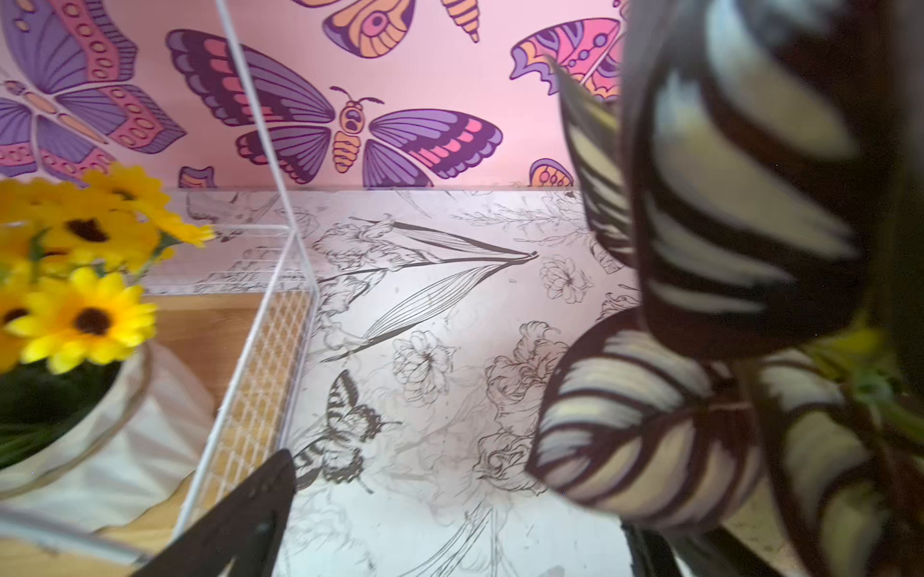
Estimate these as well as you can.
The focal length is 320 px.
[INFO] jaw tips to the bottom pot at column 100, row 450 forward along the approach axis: 4.2 centimetres
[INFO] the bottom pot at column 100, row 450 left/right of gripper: Left
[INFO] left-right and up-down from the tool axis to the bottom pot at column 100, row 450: Left 17.1 centimetres, down 4.9 centimetres
